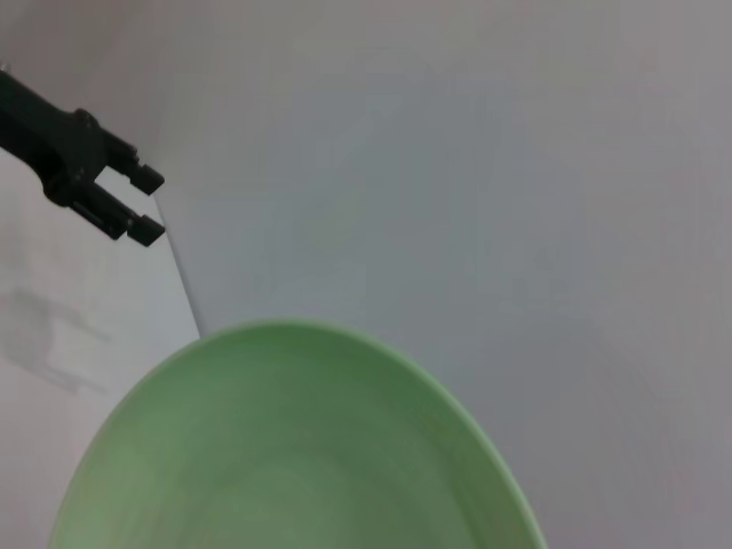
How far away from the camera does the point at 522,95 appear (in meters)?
0.623

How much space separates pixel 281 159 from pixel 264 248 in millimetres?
113

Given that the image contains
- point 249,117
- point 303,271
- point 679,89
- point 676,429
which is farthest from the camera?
point 249,117

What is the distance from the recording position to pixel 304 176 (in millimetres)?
773

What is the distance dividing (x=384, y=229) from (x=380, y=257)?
3.0 cm

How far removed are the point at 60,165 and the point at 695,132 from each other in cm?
45.7

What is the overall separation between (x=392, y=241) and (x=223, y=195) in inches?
11.62

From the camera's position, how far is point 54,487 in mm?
471

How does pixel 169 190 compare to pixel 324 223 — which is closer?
pixel 324 223

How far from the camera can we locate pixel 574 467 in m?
0.483

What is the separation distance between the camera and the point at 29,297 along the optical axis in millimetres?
590

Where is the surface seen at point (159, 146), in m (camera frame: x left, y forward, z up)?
(0.305, 0.994, 0.184)

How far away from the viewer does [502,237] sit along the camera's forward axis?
0.583 meters

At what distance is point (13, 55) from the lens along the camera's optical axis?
38.52 inches

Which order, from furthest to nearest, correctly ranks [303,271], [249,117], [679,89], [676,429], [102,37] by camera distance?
[102,37] > [249,117] > [303,271] > [679,89] > [676,429]

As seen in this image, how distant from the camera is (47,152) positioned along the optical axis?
1.570 feet

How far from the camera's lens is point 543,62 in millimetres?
619

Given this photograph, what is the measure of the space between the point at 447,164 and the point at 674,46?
20.8cm

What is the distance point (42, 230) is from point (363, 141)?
0.329 m

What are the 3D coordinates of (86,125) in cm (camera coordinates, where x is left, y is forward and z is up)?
(20.5, 49.9, 10.8)

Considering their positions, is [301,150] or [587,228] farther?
[301,150]

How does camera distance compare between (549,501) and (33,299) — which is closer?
(549,501)

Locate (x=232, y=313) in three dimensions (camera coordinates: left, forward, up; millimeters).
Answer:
(156, 767, -42)
